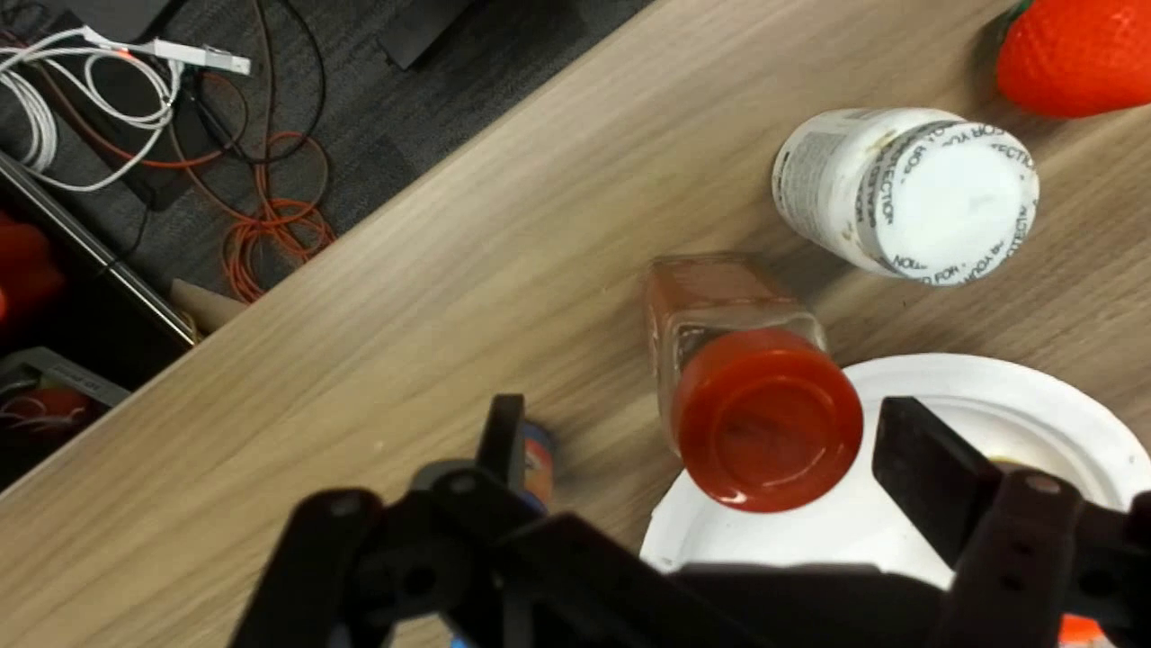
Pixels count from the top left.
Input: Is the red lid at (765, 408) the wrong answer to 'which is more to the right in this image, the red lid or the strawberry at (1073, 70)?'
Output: yes
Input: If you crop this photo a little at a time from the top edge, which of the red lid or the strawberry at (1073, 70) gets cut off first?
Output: the strawberry
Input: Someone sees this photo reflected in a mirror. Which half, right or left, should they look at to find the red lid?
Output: left
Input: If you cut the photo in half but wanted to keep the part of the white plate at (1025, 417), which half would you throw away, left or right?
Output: left
